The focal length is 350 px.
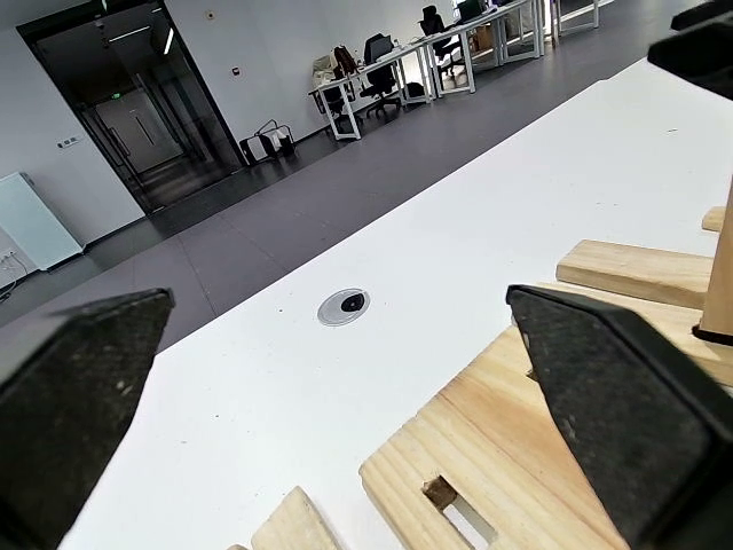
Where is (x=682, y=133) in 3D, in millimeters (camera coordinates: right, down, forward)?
(438, -214, 472)

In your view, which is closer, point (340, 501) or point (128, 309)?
point (128, 309)

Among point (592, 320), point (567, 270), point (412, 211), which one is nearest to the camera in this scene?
point (592, 320)

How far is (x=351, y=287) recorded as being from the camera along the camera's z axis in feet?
1.42

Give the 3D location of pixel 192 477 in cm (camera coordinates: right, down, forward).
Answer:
(-13.2, 14.6, 26.9)

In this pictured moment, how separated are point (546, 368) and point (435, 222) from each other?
44.5cm

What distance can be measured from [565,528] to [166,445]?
30.9 centimetres

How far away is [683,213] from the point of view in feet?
1.10

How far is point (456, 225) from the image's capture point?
0.47 meters

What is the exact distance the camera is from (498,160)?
63.1 centimetres

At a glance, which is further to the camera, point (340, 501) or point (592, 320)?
point (340, 501)

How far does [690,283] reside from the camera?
226 millimetres

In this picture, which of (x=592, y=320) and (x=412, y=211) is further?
(x=412, y=211)

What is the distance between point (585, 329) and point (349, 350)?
278 millimetres

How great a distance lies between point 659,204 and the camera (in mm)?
361

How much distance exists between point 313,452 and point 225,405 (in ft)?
0.40

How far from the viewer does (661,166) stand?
42.3 cm

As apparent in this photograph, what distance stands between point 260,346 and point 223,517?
183 millimetres

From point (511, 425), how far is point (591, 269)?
162mm

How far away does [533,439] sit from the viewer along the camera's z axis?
18.2 cm

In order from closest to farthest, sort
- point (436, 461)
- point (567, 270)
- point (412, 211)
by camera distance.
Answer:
1. point (436, 461)
2. point (567, 270)
3. point (412, 211)

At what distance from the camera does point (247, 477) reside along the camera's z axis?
0.25 meters

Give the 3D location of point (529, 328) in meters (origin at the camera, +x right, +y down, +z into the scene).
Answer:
(0.041, 0.010, 0.085)
